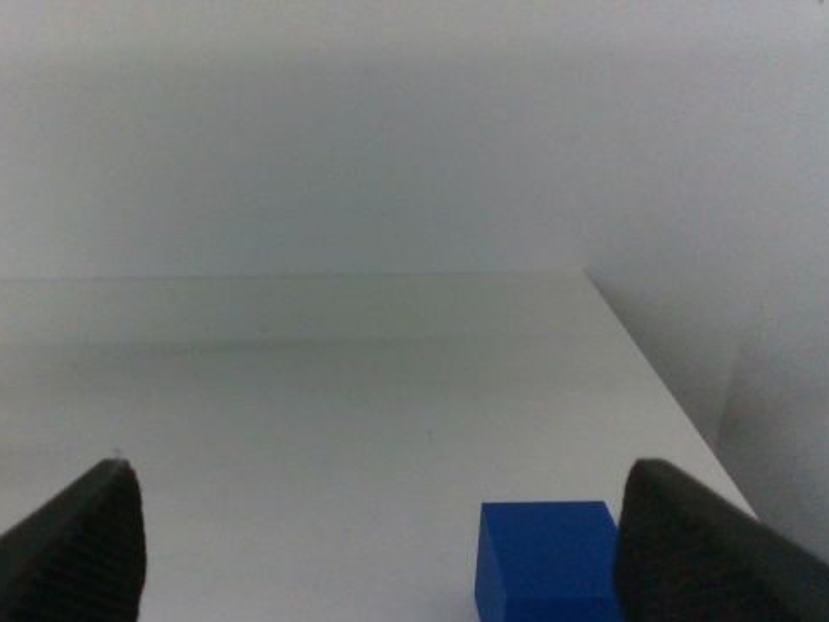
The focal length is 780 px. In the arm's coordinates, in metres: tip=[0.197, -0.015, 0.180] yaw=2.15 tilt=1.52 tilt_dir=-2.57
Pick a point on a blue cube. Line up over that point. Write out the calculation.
Blue cube: pixel (548, 557)
Where the gripper would land: below the image
Offset right in the image ≈ 0.067 m
Offset up in the image ≈ 0.128 m
Image right, in the arm's axes = (cos(yaw), sin(yaw)) = (cos(2.15), sin(2.15)) = (-0.547, 0.837)
Image up, in the arm's axes = (-sin(yaw), cos(yaw)) = (-0.837, -0.547)
Move = offset right · image right + offset up · image up = 0.067 · (-0.547, 0.837) + 0.128 · (-0.837, -0.547) = (-0.144, -0.014) m
Target = tip + move = (0.197, -0.015) + (-0.144, -0.014) = (0.053, -0.029) m
Length of the move = √((-0.144)² + (-0.014)²) = 0.145 m
Already lined up (within 0.02 m)? 0.145 ≥ 0.02, so no
